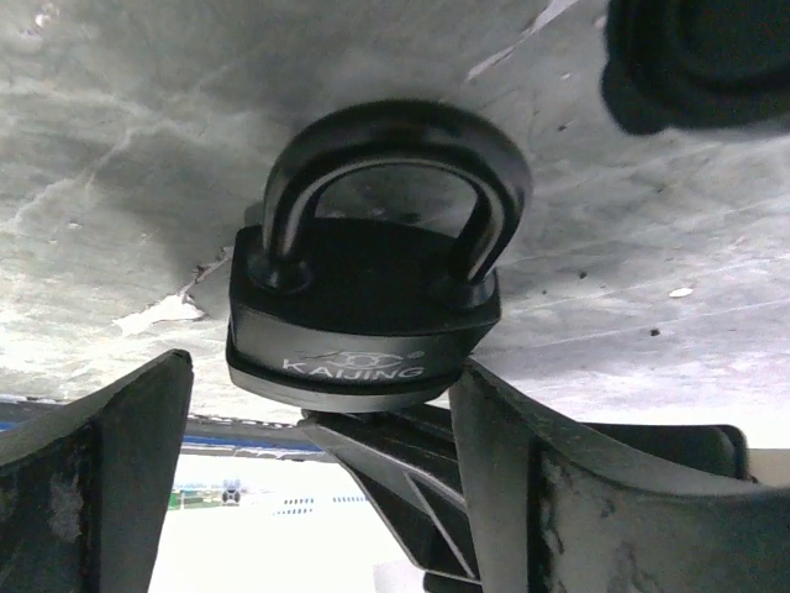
From the jaws, how far left or right is the black lock (cm)?
1.1 cm right, roughly.

Tell me if the shackle is further right than the fingers. Return a boolean.
True

